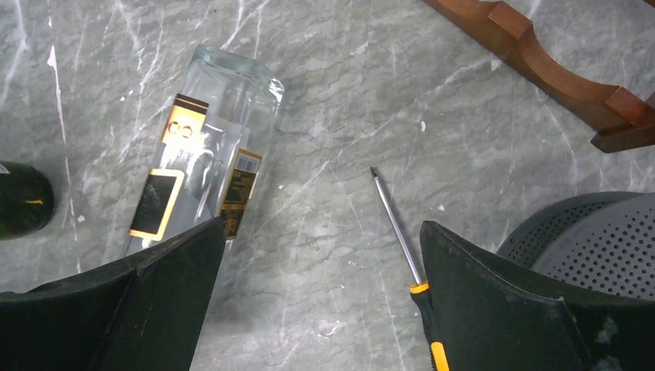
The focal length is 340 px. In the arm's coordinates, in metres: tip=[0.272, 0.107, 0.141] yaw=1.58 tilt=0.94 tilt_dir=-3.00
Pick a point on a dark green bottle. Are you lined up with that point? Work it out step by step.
Dark green bottle: pixel (25, 188)
Spot straight below the gripper: (357, 215)
Gap right in the picture ~ -0.295 m
Gap up in the picture ~ 0.024 m
Picture right, in the arm's axes = (cos(yaw), sin(yaw)) = (cos(1.58), sin(1.58)) = (-0.009, 1.000)
Picture up, in the arm's axes = (-sin(yaw), cos(yaw)) = (-1.000, -0.009)
Move = gap right * picture right + gap up * picture up = -0.295 * (-0.009, 1.000) + 0.024 * (-1.000, -0.009) = (-0.021, -0.295) m
Target = tip + move = (0.272, 0.107) + (-0.021, -0.295) = (0.251, -0.188) m
Distance to move = sqrt((-0.021)**2 + (-0.295)**2) = 0.296 m
Lined up (within 0.02 m)? 0.296 >= 0.02, so no
